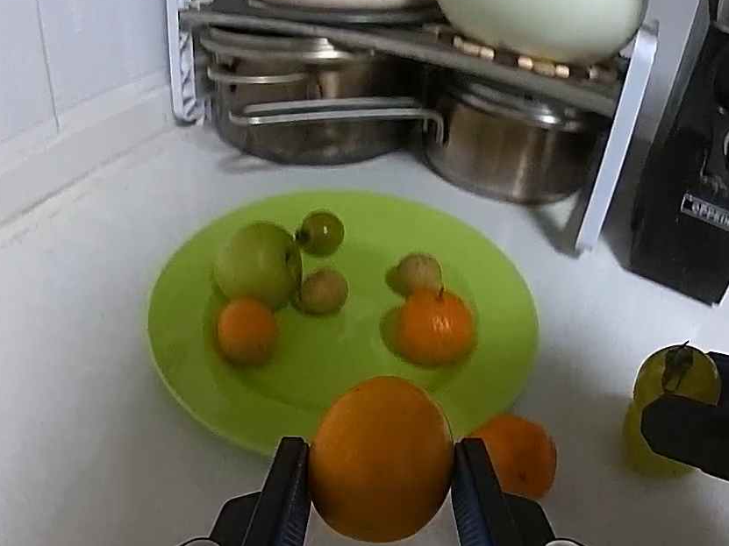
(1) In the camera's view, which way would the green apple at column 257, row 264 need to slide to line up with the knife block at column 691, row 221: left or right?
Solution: right
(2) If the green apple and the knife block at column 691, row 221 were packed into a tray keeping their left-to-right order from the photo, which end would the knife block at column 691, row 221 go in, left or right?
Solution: right
